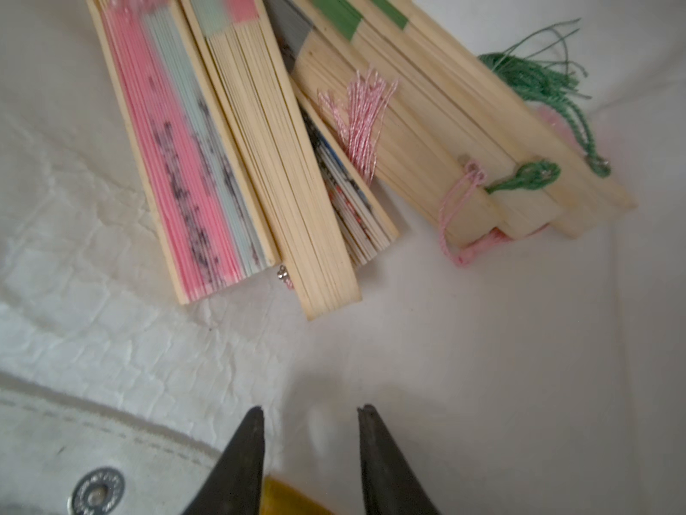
Is the camera more than 0.24 m away from point x=538, y=207? Reply YES or NO. NO.
For point x=13, y=337 and point x=87, y=74, which is farther from the camera? Point x=87, y=74.
Along the viewing direction, how far away is point x=325, y=136? Roughly is fine. 0.12 m.
